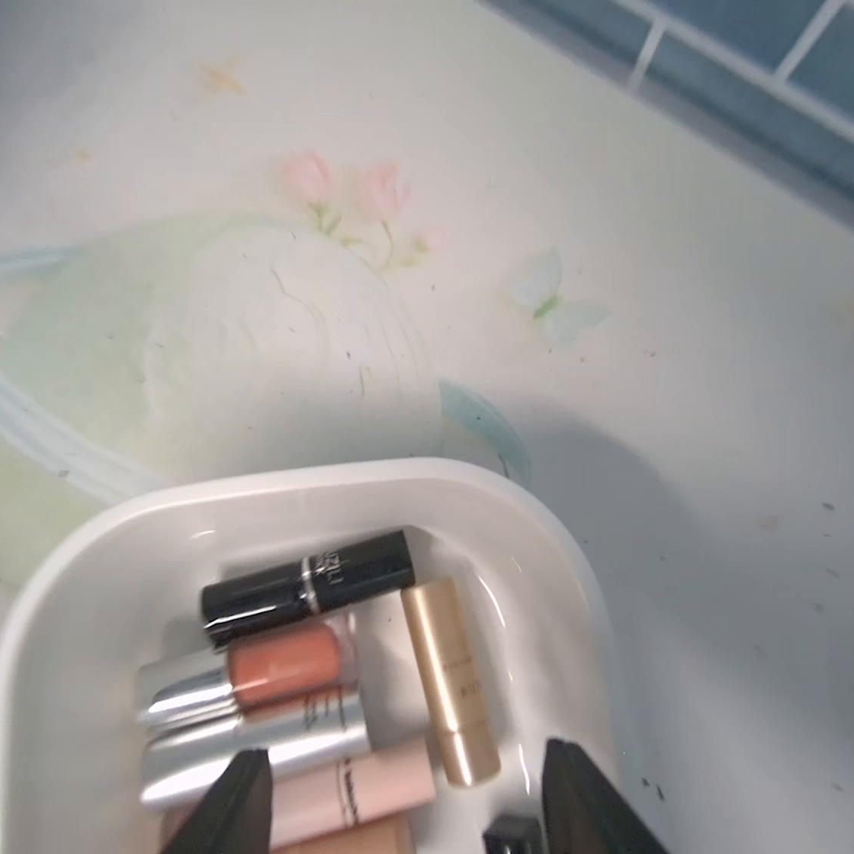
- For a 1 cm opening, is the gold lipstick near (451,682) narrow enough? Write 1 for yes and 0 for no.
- 0
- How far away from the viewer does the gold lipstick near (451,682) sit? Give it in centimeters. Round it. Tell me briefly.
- Looking through the camera, the gold lipstick near (451,682) is about 19 cm away.
